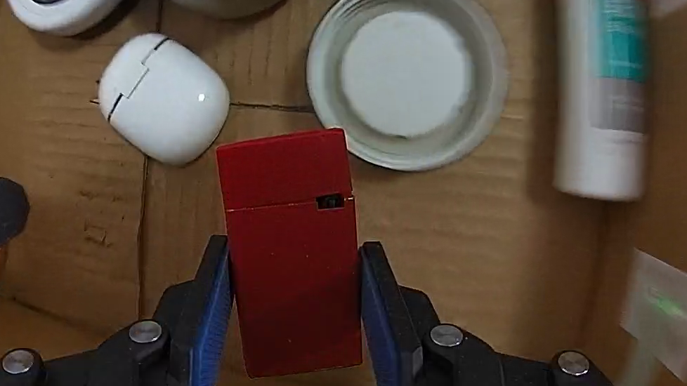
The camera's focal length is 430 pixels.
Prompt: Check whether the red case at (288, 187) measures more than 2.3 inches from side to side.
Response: No

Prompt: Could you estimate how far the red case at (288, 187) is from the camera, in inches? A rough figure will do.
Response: 5

